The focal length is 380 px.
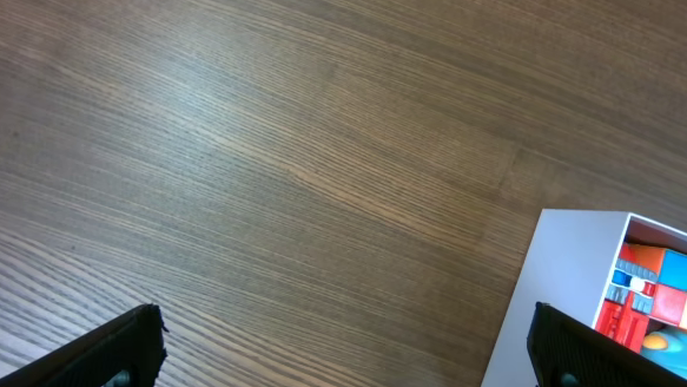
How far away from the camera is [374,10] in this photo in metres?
0.311

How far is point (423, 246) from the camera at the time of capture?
0.307m

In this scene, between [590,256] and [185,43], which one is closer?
[590,256]

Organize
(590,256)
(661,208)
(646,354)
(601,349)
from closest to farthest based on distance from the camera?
(601,349) < (590,256) < (646,354) < (661,208)

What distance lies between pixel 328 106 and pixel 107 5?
0.192 meters

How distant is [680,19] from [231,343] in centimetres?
46.5

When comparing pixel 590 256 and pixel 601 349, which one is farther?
pixel 590 256

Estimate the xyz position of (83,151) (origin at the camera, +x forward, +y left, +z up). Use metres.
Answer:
(0.296, 0.202, 0.032)

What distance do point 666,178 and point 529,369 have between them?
20.7 cm

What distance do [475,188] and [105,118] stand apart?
0.980 ft

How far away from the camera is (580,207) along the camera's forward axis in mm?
315

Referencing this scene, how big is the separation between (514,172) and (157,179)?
0.939ft

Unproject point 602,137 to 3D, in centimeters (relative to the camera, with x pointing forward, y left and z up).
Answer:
(31.7, -21.9, 4.7)

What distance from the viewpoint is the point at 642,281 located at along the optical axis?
24.5cm

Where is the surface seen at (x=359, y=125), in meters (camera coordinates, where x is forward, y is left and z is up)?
(0.308, -0.013, 0.055)

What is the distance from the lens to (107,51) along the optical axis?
0.300m

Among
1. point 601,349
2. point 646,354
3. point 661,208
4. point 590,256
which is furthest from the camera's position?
point 661,208

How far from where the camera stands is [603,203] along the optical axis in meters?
0.316

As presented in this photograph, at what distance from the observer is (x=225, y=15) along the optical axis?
305mm

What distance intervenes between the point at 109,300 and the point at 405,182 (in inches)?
9.75

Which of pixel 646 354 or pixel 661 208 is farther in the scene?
pixel 661 208

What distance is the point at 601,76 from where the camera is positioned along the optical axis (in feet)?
1.047

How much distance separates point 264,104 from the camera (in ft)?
0.999
